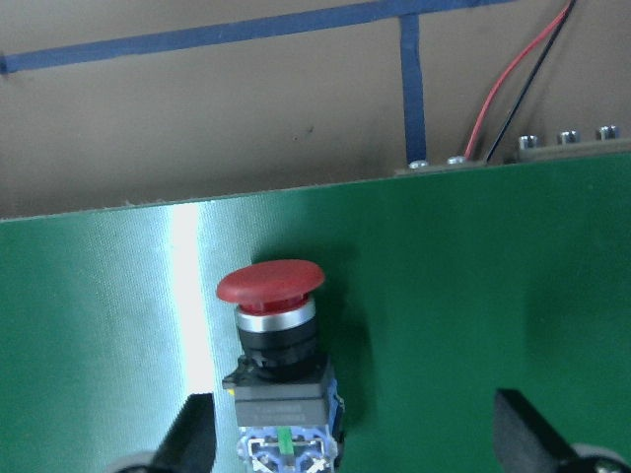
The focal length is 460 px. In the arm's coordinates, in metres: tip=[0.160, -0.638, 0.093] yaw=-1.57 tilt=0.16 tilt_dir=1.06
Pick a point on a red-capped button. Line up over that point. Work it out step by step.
Red-capped button: pixel (266, 288)
Where the gripper would land: (355, 375)
Error right in the image ≈ -0.028 m
Error up in the image ≈ 0.041 m
Image right, in the arm's axes = (cos(yaw), sin(yaw)) = (cos(-1.57), sin(-1.57)) = (0.001, -1.000)
Image up, in the arm's axes = (-sin(yaw), cos(yaw)) = (1.000, 0.001)
Move = error right · image right + error up · image up = -0.028 · (0.001, -1.000) + 0.041 · (1.000, 0.001) = (0.041, 0.028) m
New position = tip + move = (0.160, -0.638) + (0.041, 0.028) = (0.201, -0.610) m
Length of the move = √(0.041² + 0.028²) = 0.050 m
Already lined up (within 0.02 m)? 0.050 ≥ 0.02, so no
